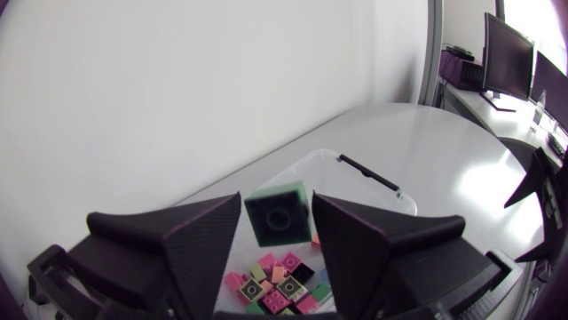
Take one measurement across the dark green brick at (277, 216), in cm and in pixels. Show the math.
Actual size ≈ 3.0 cm
Edges: (250, 223), (308, 210)
Size in pixels = sqrt((308 - 250)^2 + (223 - 210)^2) = 59 px
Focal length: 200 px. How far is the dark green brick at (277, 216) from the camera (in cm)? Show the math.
Distance from the camera = focal length * actual size / size in pixels = 200 * 3.0 / 59 = 10.2 cm
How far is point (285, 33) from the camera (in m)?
0.472
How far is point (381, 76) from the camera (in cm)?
82.9
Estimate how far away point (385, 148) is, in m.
0.555
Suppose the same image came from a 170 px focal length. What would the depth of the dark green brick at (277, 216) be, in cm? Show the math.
Distance from the camera = focal length * actual size / size in pixels = 170 * 3.0 / 59 = 8.6 cm
